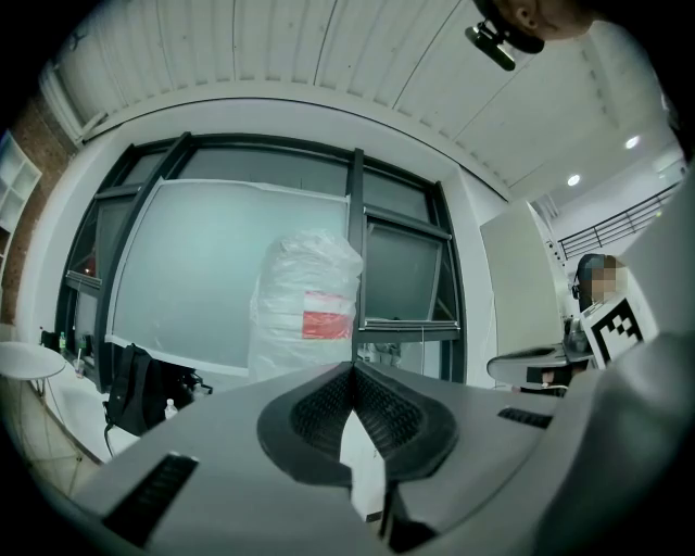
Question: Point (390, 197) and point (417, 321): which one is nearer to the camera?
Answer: Point (417, 321) is closest.

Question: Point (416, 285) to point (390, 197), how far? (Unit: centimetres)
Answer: Around 85 cm.

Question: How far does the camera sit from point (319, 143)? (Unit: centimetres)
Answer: The depth is 121 cm.

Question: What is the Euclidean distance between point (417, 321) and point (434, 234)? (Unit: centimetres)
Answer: About 75 cm.

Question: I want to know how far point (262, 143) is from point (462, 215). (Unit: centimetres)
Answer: Somewhere around 190 cm.

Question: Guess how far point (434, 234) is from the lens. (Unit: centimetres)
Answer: Point (434, 234) sits about 124 cm away.

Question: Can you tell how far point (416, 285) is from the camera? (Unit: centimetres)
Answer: Depth: 126 cm.

